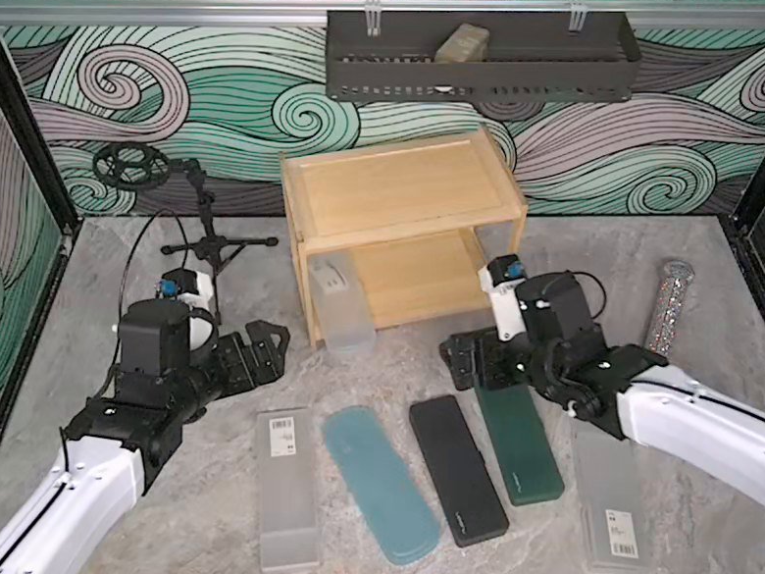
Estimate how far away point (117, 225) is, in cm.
122.3
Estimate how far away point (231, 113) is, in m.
1.13
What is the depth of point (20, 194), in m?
1.13
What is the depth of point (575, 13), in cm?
95.5
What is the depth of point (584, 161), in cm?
119.8
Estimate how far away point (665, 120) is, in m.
1.12
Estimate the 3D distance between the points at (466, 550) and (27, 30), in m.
0.92
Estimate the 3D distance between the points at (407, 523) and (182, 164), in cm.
56.2
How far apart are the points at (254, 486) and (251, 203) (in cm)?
51.1
